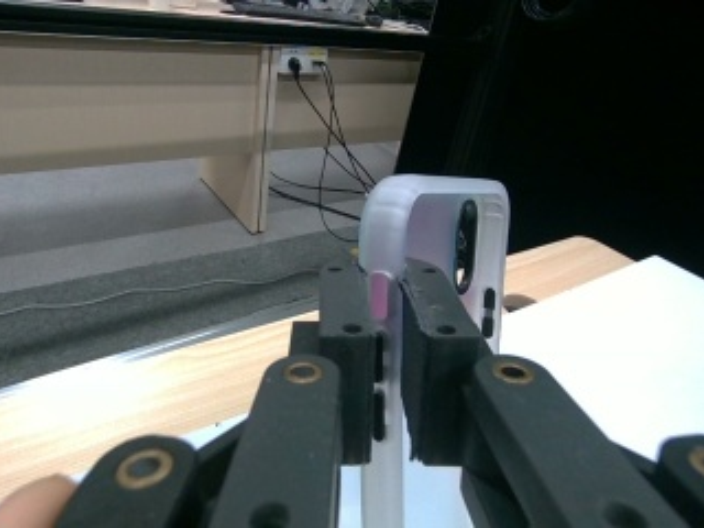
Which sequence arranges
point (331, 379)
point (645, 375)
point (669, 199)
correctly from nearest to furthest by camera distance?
point (331, 379)
point (645, 375)
point (669, 199)

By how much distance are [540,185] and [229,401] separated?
119.2cm

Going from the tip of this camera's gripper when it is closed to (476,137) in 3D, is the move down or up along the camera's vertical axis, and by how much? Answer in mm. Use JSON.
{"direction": "up", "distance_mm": 379}

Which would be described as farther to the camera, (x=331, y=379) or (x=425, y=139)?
(x=425, y=139)

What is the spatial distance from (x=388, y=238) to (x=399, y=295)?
14mm

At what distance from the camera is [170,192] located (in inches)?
79.21

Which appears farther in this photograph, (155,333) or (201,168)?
(201,168)

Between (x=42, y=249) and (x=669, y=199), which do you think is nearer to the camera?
(x=669, y=199)

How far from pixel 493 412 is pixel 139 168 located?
2351 mm

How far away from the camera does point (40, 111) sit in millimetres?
1226

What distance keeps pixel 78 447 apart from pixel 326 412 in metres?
0.32

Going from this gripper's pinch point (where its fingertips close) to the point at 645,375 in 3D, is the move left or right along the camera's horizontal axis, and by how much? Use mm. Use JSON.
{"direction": "right", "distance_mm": 257}

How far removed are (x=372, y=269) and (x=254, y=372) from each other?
0.991 feet

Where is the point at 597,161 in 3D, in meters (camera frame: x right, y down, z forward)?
(0.609, -0.254, 1.199)

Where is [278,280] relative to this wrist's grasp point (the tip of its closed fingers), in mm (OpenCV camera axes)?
(-256, 48, 1500)

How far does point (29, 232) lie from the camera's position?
1619 mm

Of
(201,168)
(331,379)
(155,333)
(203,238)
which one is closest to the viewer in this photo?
(331,379)

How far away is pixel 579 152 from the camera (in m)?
1.23

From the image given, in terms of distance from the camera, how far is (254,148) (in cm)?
163.2

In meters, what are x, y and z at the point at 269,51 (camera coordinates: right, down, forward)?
(-0.251, -0.645, 1.441)

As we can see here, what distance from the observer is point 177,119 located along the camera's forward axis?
144.0 centimetres

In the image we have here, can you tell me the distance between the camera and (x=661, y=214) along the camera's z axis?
111.1 cm

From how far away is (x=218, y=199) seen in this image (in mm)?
2008

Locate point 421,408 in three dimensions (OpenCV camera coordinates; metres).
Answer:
(0.012, 0.025, 0.081)

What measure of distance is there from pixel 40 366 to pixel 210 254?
0.65 meters

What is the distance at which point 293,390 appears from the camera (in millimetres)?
68

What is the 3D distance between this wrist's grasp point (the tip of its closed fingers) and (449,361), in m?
0.04
